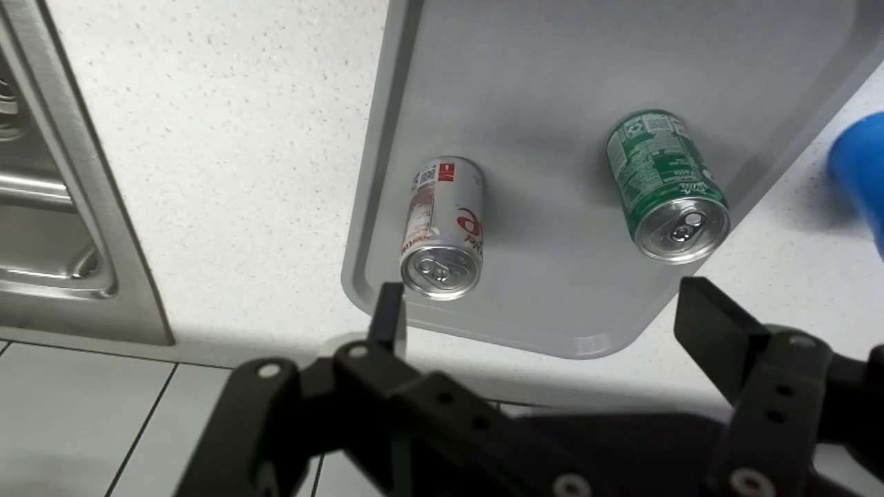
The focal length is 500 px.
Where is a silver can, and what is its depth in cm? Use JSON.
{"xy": [445, 214], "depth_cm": 33.7}
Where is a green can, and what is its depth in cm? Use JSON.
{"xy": [663, 173], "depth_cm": 30.4}
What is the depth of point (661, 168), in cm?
30.7
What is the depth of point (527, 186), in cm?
41.2
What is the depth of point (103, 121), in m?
0.398
